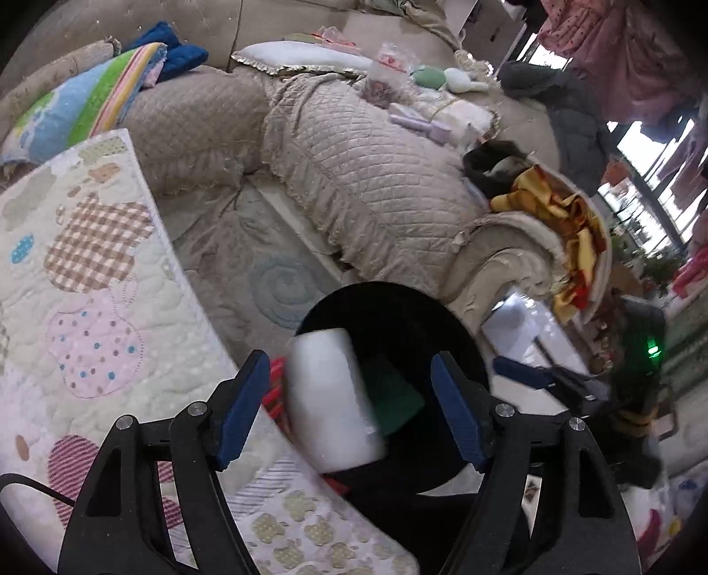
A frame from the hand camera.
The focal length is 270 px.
(1) Can you tell if pixel (271, 208) is more than 400 millimetres away from the camera? Reply YES or NO.
Solution: YES
(2) Could you estimate how far pixel (503, 202) is from the camera?
Solution: 538 millimetres
(3) Find which of pixel (467, 396) and pixel (288, 219) lies farther from the camera.
Solution: pixel (288, 219)
(4) Depth-wise, which is further back, pixel (129, 338) or pixel (286, 127)?
Solution: pixel (286, 127)
(5) Check whether the distance from the camera to pixel (321, 282) is below 400 millimetres. Reply YES or NO.
Solution: NO
(6) Using depth, how far is pixel (129, 338) from pixel (467, 396)?
Solution: 204 millimetres
